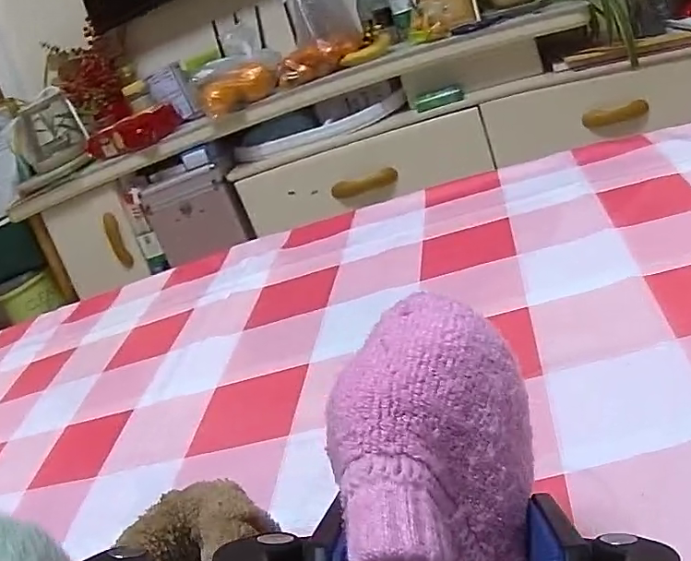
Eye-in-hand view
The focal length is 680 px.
What is the distance between the camera and the pink sock? Answer: I'd estimate 10.5 centimeters.
I want to know how far the surface at column 83, row 113 is from the camera. Answer: Roughly 159.0 centimeters from the viewpoint.
